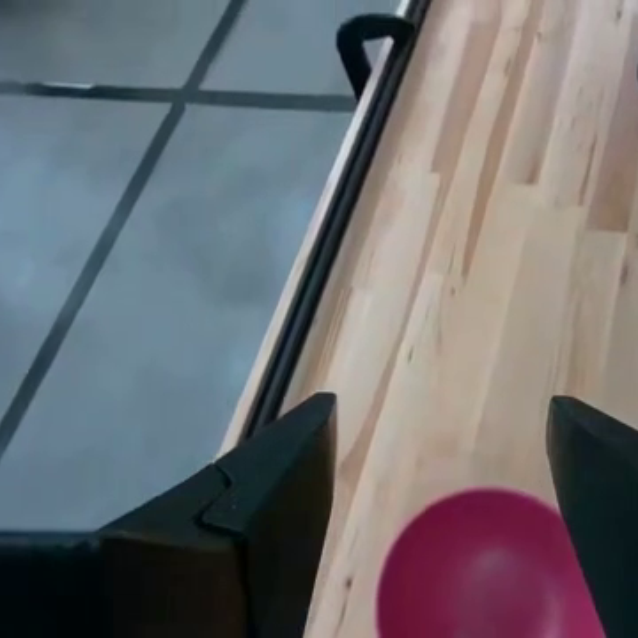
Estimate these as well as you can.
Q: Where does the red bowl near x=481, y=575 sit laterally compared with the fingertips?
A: right by 0.046 metres
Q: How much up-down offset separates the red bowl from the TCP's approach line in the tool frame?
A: down by 0.251 metres
